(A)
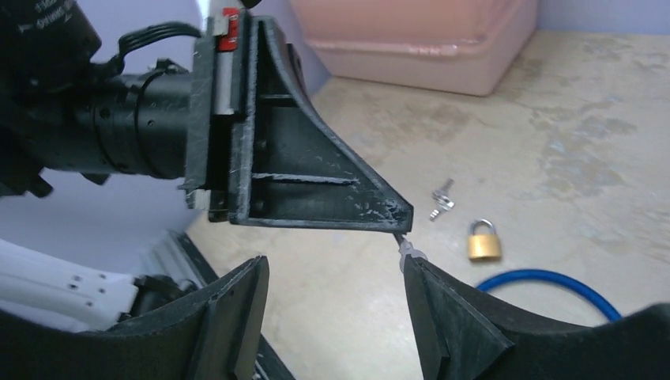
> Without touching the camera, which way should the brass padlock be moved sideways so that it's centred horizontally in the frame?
Left.
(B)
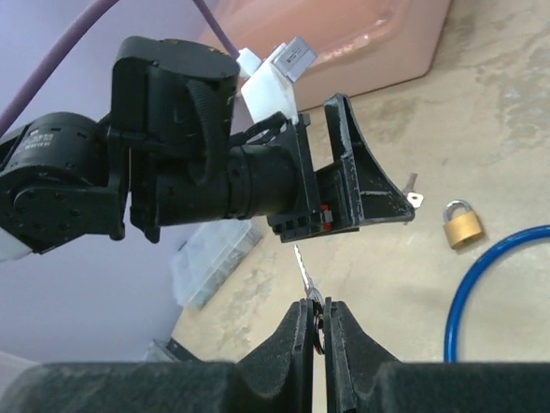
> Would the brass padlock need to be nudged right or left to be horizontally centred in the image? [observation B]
Left.
